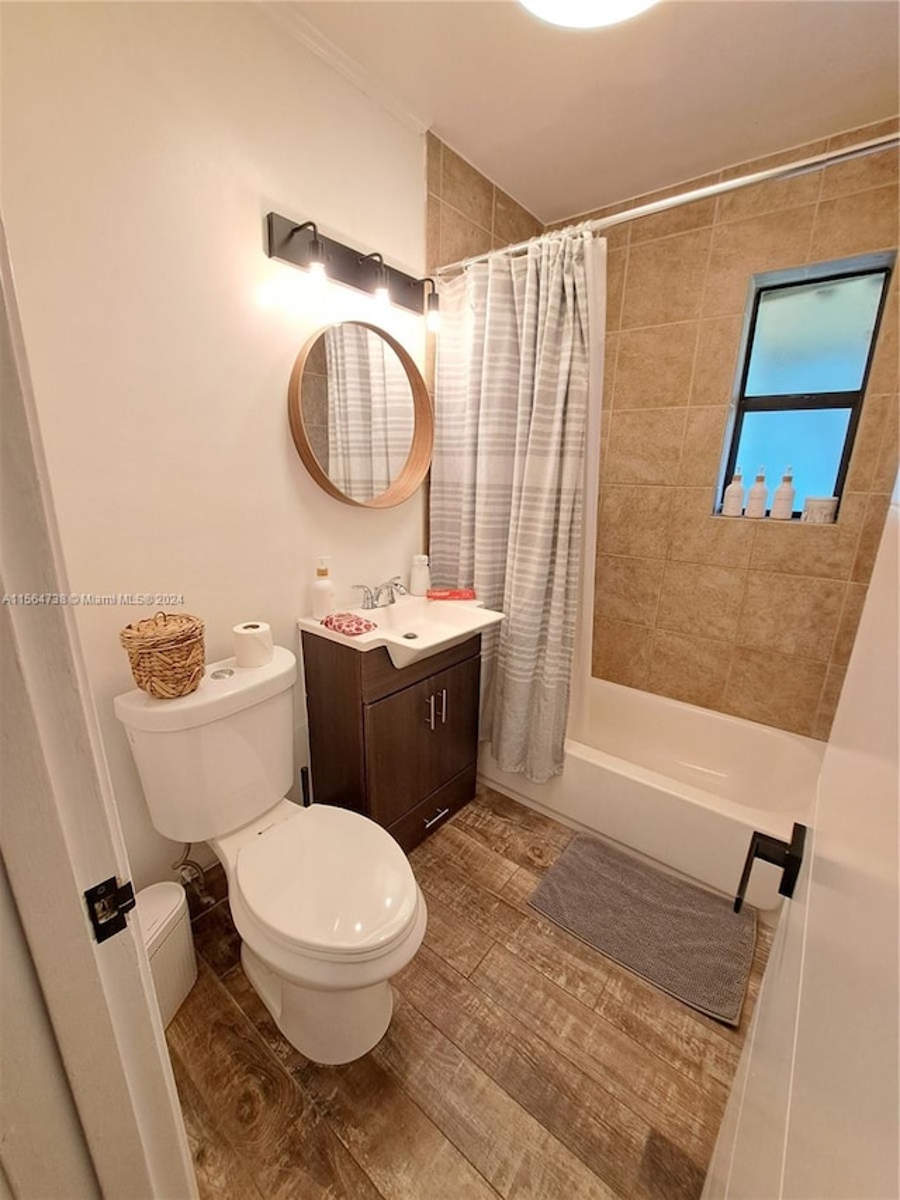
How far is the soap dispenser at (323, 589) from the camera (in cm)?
164.2
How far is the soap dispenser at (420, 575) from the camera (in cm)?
197.7
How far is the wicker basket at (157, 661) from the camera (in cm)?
114.3
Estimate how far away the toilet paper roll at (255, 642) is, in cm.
133.7
